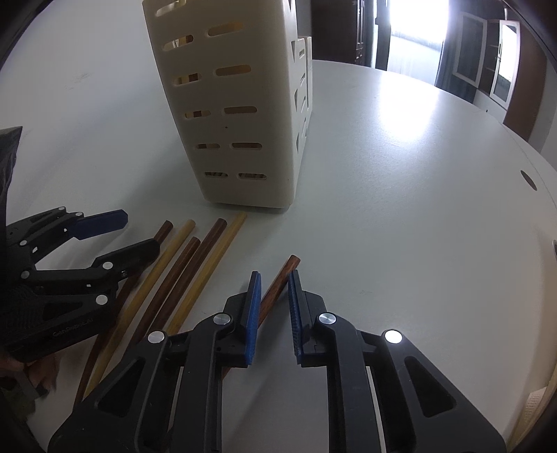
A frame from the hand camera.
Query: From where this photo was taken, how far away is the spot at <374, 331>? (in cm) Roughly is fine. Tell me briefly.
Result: I'd estimate 10cm.
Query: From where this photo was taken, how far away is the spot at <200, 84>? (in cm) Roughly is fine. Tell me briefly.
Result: I'd estimate 9cm.
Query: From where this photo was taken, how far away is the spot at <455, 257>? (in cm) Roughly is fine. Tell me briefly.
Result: I'd estimate 12cm.
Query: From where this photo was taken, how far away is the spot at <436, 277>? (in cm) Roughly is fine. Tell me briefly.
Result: I'd estimate 11cm.
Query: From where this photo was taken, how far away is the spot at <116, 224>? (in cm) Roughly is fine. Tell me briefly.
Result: I'd estimate 14cm.
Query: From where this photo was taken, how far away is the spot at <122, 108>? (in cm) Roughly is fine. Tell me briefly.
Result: I'd estimate 45cm.
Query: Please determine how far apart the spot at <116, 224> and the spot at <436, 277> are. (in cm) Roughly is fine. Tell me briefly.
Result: Around 24cm.
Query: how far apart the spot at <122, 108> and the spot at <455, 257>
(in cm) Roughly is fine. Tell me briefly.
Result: Looks like 81cm.
